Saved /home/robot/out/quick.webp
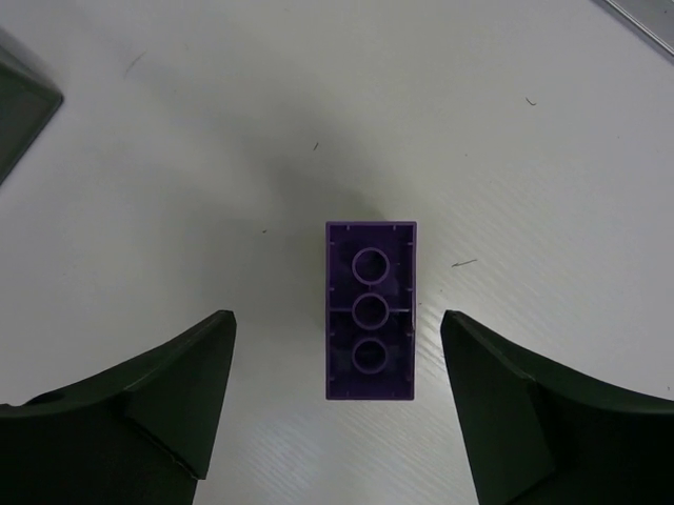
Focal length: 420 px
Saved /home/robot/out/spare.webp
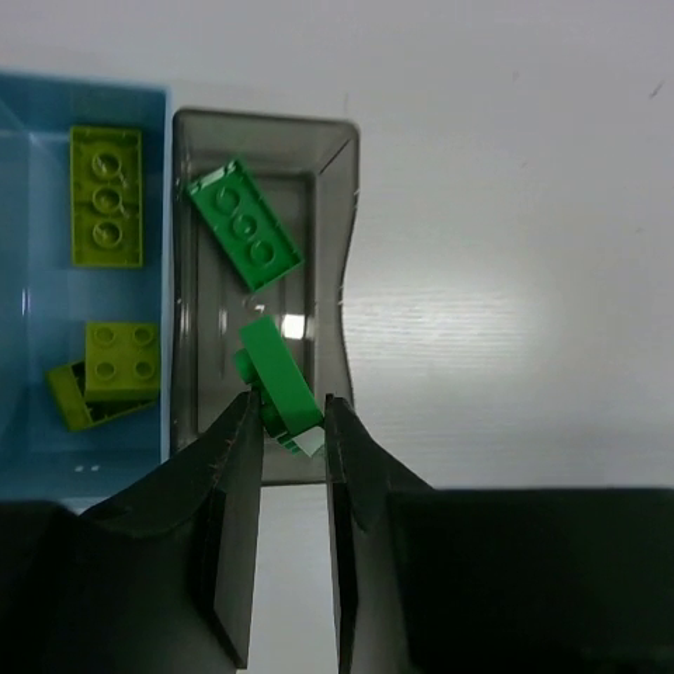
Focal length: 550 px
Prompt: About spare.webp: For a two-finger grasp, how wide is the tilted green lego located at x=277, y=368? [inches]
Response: About 0.5 inches across.

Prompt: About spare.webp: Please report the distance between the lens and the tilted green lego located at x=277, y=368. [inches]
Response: Close to 5.6 inches.

